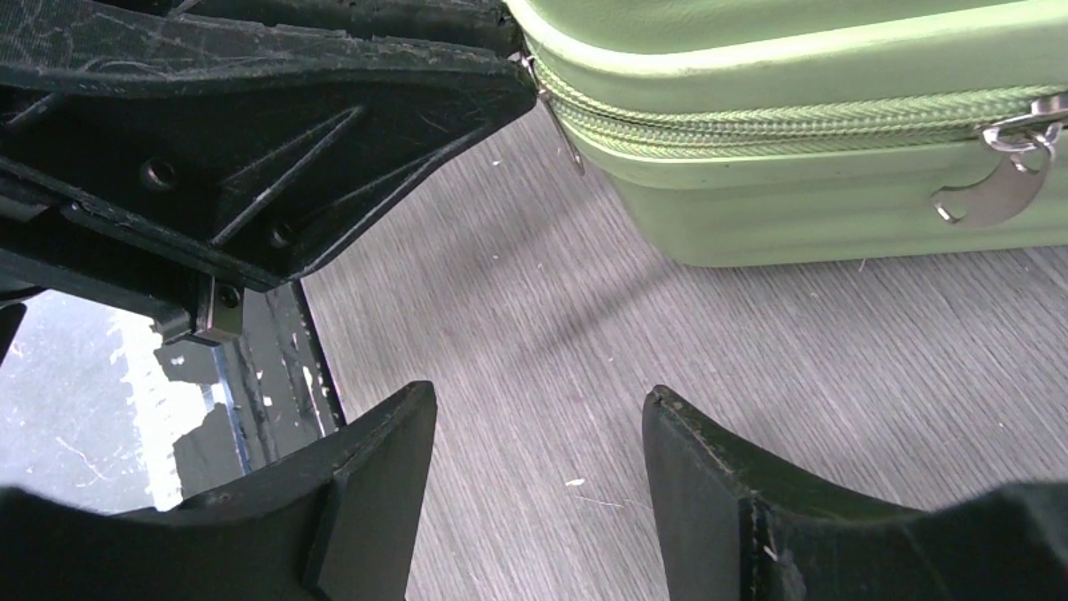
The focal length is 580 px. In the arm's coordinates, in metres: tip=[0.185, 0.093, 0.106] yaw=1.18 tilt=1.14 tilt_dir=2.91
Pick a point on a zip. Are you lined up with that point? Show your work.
Zip: at (1013, 116)
Going straight down, the gripper lands at: (613, 424)
Offset right in the picture ~ 0.097 m
Offset up in the picture ~ 0.039 m
Picture right, in the arm's axes = (cos(yaw), sin(yaw)) = (cos(1.18), sin(1.18)) = (0.381, 0.925)
Picture up, in the arm's axes = (-sin(yaw), cos(yaw)) = (-0.925, 0.381)
Move = offset right * picture right + offset up * picture up = 0.097 * (0.381, 0.925) + 0.039 * (-0.925, 0.381) = (0.001, 0.105) m
Target = tip + move = (0.185, 0.093) + (0.001, 0.105) = (0.186, 0.198) m
Length of the move = sqrt(0.001**2 + 0.105**2) = 0.105 m
Lined up (within 0.02 m)? 0.105 >= 0.02, so no
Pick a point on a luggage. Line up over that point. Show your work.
Luggage: at (805, 130)
Going straight down, the gripper lands at: (613, 424)
Offset right in the picture ~ 0.065 m
Offset up in the picture ~ 0.043 m
Picture right, in the arm's axes = (cos(yaw), sin(yaw)) = (cos(1.18), sin(1.18)) = (0.381, 0.925)
Picture up, in the arm's axes = (-sin(yaw), cos(yaw)) = (-0.925, 0.381)
Move = offset right * picture right + offset up * picture up = 0.065 * (0.381, 0.925) + 0.043 * (-0.925, 0.381) = (-0.015, 0.077) m
Target = tip + move = (0.185, 0.093) + (-0.015, 0.077) = (0.170, 0.170) m
Length of the move = sqrt((-0.015)**2 + 0.077**2) = 0.078 m
Lined up already (within 0.02 m)? 0.078 >= 0.02, so no
